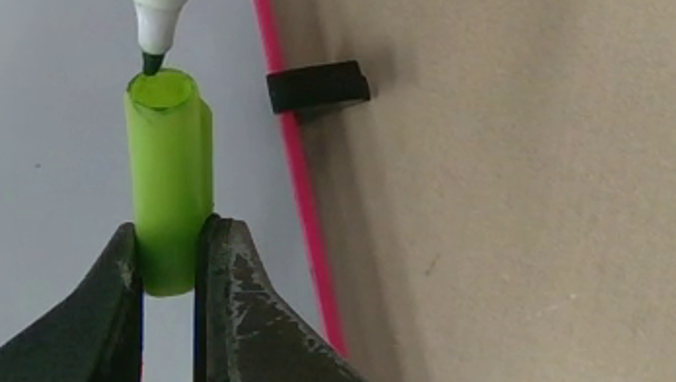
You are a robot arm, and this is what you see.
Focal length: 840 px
distance from camera to the point at (123, 156), in millimeters?
251 millimetres or so.
distance from camera to the point at (197, 16), in millimeters?
271 millimetres or so.
distance from camera to the point at (452, 94), in millimeters?
281 millimetres or so.
distance from camera to the point at (299, 114), in millimeters?
299 millimetres or so.
